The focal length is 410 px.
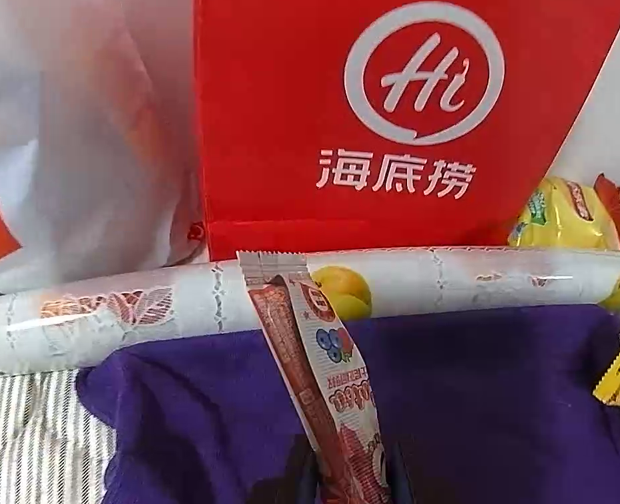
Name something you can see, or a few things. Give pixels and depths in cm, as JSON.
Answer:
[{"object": "purple cloth", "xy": [492, 400], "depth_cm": 22.7}, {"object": "long red snack stick packet", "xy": [322, 392], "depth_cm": 10.1}, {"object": "red paper bag", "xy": [393, 78], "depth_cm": 19.0}]

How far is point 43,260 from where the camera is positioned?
0.190 metres

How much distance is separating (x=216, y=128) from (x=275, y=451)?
169mm

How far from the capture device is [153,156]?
22.8cm

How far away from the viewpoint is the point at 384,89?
0.641ft

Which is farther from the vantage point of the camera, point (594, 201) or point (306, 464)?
point (594, 201)

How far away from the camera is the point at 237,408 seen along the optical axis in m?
0.203

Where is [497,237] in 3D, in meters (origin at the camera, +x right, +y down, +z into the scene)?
(0.140, -0.015, 0.288)

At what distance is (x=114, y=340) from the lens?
19.2 cm

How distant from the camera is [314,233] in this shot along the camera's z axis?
0.263 m

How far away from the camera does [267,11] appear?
15.9 centimetres

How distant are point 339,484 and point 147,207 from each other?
7.77 inches

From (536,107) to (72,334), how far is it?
28.5cm

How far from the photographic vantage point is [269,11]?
159 mm

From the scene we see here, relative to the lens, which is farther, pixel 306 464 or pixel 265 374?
pixel 265 374

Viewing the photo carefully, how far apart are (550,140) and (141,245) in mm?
265

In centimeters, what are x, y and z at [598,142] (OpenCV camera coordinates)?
(31.1, -14.2, 36.7)

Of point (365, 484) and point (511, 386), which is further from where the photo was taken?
point (511, 386)
